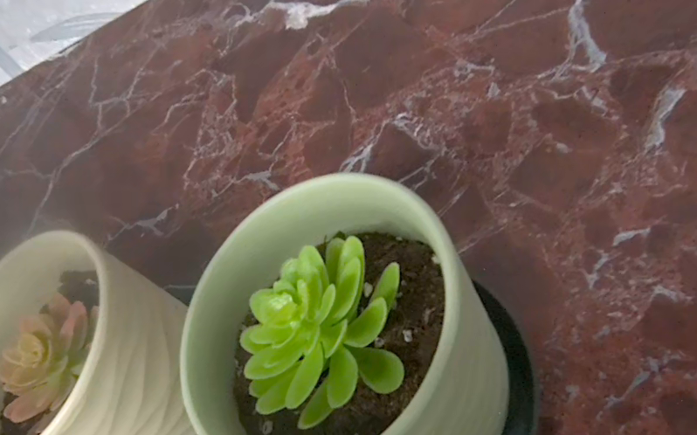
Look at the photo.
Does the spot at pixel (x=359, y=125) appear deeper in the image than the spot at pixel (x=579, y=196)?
yes

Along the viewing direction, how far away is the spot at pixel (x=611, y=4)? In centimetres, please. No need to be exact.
32

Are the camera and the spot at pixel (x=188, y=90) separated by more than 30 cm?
yes

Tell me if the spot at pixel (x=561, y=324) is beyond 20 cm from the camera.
yes

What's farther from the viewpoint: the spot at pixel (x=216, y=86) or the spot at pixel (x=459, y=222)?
spot at pixel (x=216, y=86)

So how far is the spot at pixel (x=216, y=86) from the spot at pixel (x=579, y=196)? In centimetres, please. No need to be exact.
26

